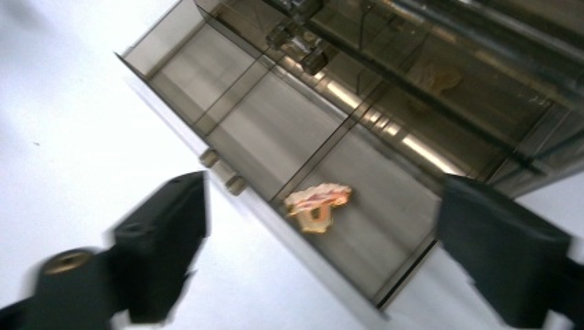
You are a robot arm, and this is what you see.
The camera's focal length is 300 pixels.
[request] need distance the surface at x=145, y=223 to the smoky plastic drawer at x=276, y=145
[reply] approx. 13.0 cm
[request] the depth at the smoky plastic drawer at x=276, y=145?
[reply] approx. 19.0 cm
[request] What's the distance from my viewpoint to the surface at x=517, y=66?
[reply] approx. 7.2 cm
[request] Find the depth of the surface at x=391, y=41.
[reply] approx. 10.3 cm
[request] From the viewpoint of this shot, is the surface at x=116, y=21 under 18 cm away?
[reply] no
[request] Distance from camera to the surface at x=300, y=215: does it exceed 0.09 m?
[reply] yes
